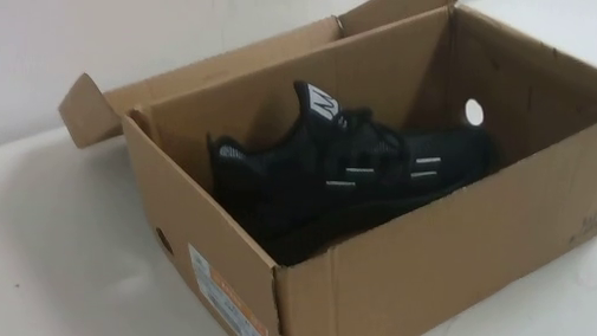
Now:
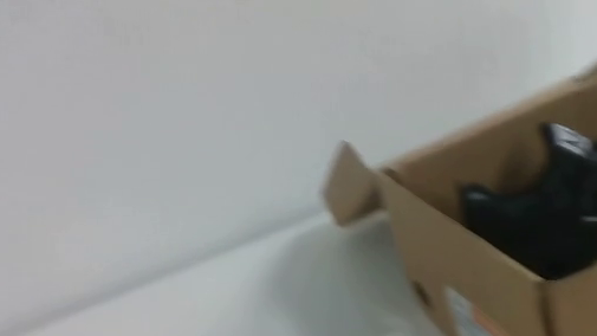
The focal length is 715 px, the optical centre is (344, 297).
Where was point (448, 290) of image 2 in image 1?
[190, 246]
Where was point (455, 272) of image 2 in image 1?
[197, 233]
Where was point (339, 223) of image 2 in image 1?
[79, 146]
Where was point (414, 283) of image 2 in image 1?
[156, 229]
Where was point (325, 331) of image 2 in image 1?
[58, 270]
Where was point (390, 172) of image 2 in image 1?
[137, 114]
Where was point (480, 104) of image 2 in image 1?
[242, 28]
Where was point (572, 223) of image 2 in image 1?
[316, 186]
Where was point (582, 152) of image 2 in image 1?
[331, 117]
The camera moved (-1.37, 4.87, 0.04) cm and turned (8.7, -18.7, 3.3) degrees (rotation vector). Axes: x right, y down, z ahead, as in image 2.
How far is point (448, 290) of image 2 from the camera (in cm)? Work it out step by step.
Match in image 1: (190, 246)
Lens distortion: small
With the camera's turn undone = (190, 246) rotated by (-8.7, 18.7, -3.3) degrees = (427, 358)
Shift in y = 358 - 290 = 68 px
Pixels from centre = 358 - 297 = 61 px
Depth = (focal length * move down - pixels from centre * move ahead) / shift = (715 * 4.87 - 61 * 0.04) / 68 = (3482.05 - 2.44) / 68 = 3479.61 / 68 = 51.2 cm
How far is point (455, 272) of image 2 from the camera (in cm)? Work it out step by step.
Match in image 1: (197, 233)
Lens distortion: small
With the camera's turn undone = (197, 233) rotated by (-8.7, 18.7, -3.3) degrees = (433, 345)
Shift in y = 345 - 272 = 73 px
Pixels from centre = 345 - 297 = 48 px
Depth = (focal length * move down - pixels from centre * move ahead) / shift = (715 * 4.87 - 48 * 0.04) / 73 = (3482.05 - 1.92) / 73 = 3480.13 / 73 = 47.7 cm
